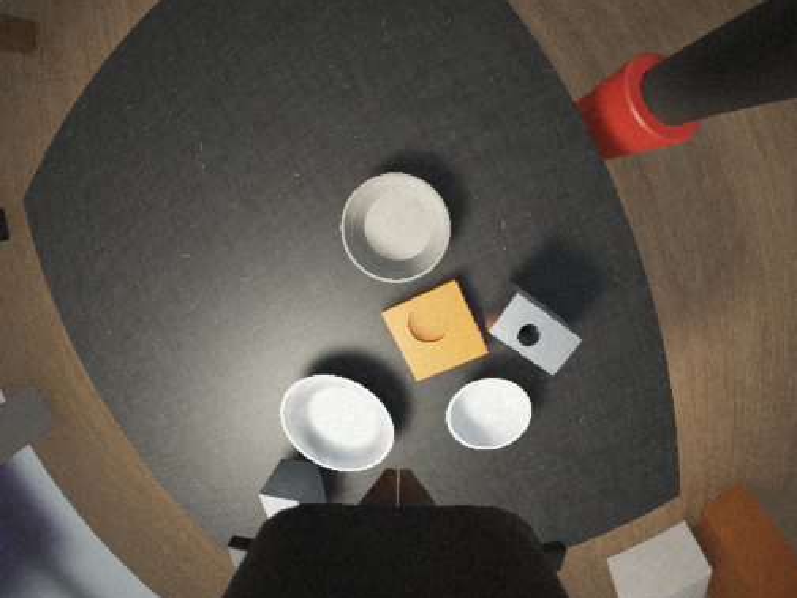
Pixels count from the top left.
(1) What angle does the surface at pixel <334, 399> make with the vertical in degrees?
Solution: 90
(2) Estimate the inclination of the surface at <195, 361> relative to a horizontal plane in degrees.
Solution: 0
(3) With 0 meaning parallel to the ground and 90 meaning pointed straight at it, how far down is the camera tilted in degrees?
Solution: 73
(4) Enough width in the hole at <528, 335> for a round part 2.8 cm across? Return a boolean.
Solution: false
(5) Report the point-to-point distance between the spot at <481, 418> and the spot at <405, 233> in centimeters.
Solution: 19.7
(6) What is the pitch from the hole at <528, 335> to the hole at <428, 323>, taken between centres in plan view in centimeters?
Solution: 8.1
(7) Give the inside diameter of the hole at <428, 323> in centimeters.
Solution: 3.6
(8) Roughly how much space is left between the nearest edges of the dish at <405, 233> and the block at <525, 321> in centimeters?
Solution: 5.9
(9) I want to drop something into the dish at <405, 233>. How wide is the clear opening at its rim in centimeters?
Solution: 8.6
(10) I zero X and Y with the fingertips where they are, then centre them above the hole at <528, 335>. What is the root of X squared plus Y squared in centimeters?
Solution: 8.1
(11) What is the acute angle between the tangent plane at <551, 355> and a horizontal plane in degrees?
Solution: 0
